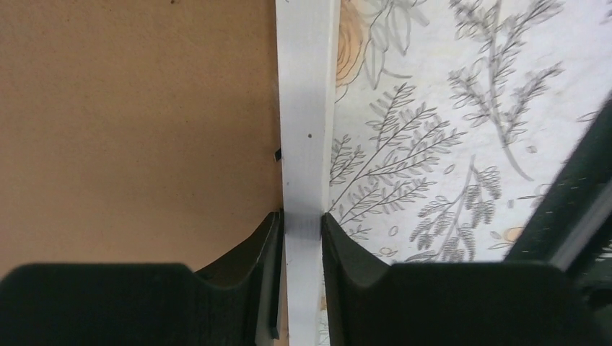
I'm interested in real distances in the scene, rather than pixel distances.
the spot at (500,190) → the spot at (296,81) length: 4.3 inches
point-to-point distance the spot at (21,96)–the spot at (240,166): 4.4 inches
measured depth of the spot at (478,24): 4.4 inches
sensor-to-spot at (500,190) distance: 5.8 inches
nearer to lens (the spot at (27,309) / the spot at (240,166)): the spot at (27,309)
